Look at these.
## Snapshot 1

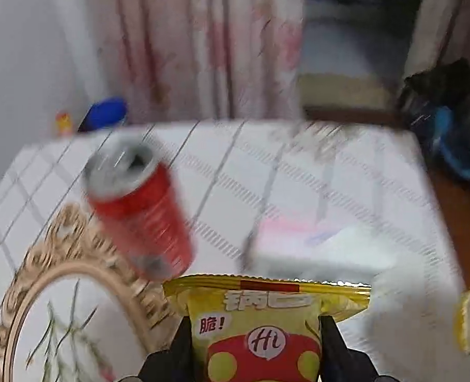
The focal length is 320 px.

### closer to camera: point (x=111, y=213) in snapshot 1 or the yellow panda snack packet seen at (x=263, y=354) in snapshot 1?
Of the yellow panda snack packet seen at (x=263, y=354) in snapshot 1 and point (x=111, y=213) in snapshot 1, the one nearer the lens is the yellow panda snack packet seen at (x=263, y=354) in snapshot 1.

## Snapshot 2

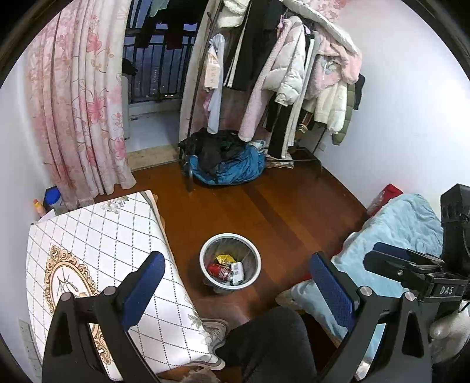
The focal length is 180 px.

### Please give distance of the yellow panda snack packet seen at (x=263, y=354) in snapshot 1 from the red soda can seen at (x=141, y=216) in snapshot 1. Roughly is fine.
distance from the yellow panda snack packet seen at (x=263, y=354) in snapshot 1 to the red soda can seen at (x=141, y=216) in snapshot 1 is roughly 5 inches

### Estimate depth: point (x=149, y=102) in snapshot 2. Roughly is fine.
Looking through the camera, point (x=149, y=102) in snapshot 2 is about 81 inches away.

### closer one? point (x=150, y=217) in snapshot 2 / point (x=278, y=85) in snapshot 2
In the comparison between point (x=150, y=217) in snapshot 2 and point (x=278, y=85) in snapshot 2, the closer to the camera is point (x=150, y=217) in snapshot 2.

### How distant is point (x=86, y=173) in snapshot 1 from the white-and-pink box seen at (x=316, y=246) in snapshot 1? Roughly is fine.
As the crow flies, the white-and-pink box seen at (x=316, y=246) in snapshot 1 to point (x=86, y=173) in snapshot 1 is 7 inches.

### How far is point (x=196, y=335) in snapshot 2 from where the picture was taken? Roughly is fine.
Point (x=196, y=335) in snapshot 2 lies at roughly 13 inches from the camera.

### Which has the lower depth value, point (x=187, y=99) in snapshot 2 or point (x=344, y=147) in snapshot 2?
Of point (x=187, y=99) in snapshot 2 and point (x=344, y=147) in snapshot 2, the camera is closer to point (x=187, y=99) in snapshot 2.

